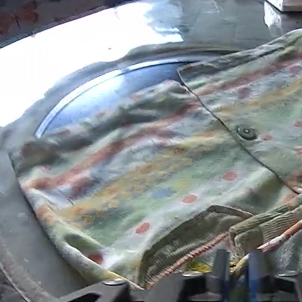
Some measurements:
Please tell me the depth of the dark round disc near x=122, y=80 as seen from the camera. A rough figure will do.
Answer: 0.36 meters
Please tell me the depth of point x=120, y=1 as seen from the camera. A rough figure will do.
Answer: 1.73 meters
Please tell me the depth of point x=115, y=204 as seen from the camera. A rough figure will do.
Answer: 0.23 meters
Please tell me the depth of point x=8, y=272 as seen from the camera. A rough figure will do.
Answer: 0.20 meters
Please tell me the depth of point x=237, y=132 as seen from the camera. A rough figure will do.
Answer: 0.26 meters
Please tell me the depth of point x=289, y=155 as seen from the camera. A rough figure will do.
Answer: 0.23 meters
